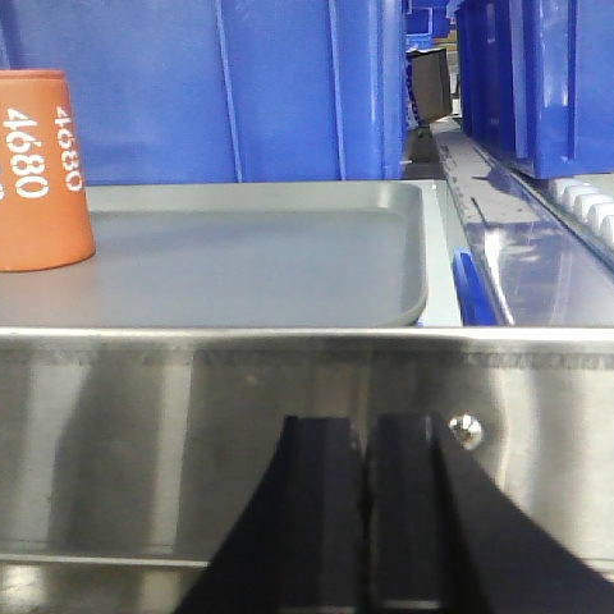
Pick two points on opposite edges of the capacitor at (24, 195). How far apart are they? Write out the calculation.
Physical span ≈ 8.2 cm
Opposite edges: (3, 71), (38, 270)
Span in the image = sqrt((38 - 3)^2 + (270 - 71)^2) = 202 px
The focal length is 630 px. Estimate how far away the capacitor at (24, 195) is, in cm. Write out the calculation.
Depth = focal length * physical span / span in the image = 630 * 8.2 / 202 = 25.6 cm
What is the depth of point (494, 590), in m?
0.065
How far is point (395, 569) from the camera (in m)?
0.075
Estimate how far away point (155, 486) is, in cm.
17.3
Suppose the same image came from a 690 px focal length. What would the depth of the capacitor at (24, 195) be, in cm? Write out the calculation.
Depth = focal length * physical span / span in the image = 690 * 8.2 / 202 = 28.0 cm
